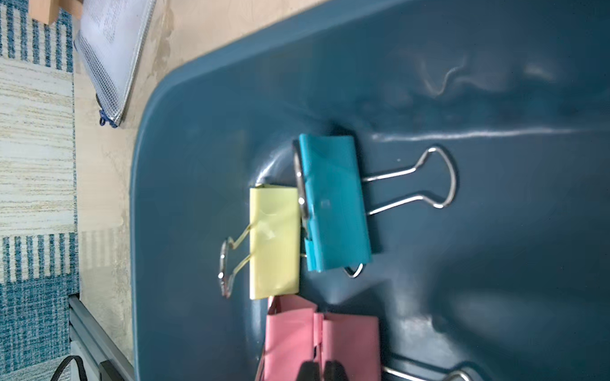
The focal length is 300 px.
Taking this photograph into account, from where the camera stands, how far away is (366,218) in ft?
0.425

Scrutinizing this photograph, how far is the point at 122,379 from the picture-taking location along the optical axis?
14.37 inches

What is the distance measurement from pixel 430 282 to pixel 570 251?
44 mm

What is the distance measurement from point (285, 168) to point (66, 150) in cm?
55.7

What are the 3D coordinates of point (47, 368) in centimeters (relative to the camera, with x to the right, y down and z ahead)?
(-45.9, 29.9, 55.2)

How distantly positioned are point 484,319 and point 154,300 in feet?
0.474

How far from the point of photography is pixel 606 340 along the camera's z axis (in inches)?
3.06

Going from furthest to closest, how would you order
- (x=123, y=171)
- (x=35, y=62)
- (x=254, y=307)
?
(x=35, y=62) → (x=123, y=171) → (x=254, y=307)

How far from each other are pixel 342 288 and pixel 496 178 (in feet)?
0.255

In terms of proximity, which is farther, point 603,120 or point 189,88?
point 189,88

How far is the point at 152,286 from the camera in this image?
0.148 meters

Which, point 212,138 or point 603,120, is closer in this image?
point 603,120

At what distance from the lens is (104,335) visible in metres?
0.439

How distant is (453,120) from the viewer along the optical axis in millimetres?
104

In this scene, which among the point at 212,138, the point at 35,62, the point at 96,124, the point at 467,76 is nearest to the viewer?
the point at 467,76

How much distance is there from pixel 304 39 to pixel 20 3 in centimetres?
65.4

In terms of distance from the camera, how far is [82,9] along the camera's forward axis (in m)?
0.397

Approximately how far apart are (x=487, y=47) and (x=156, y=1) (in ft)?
1.001

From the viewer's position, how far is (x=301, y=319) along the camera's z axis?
0.139 meters

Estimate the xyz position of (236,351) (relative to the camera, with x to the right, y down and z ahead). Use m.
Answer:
(-0.039, 0.087, 0.172)

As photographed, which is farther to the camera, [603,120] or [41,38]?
[41,38]

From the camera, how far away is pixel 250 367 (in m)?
0.172

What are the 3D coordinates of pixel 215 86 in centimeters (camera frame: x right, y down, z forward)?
(-3.0, -3.3, 10.8)
